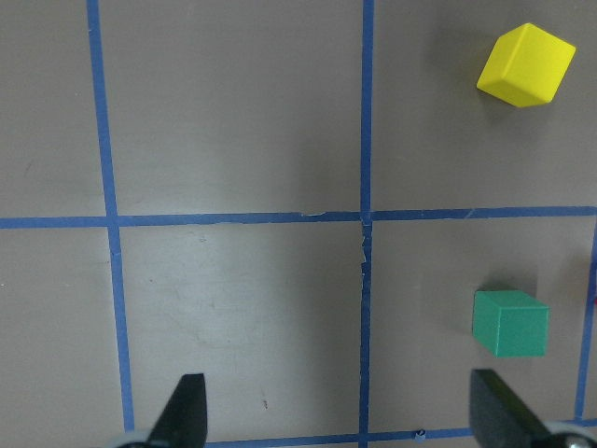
With the least rotation, the arm should get the yellow cube at pixel (529, 60) off the edge of the image. Should the camera yaw right or left?
left
Should a person facing the camera turn right to look at the green block at pixel (510, 321)?
no
In image coordinates where y increases downward, which object has the smaller y value: the yellow cube at pixel (529, 60) or the green block at pixel (510, 321)?
the yellow cube
Would the right arm have the shorter reach to the yellow cube at pixel (529, 60), if arms stood at the photo's left and right edges?
yes
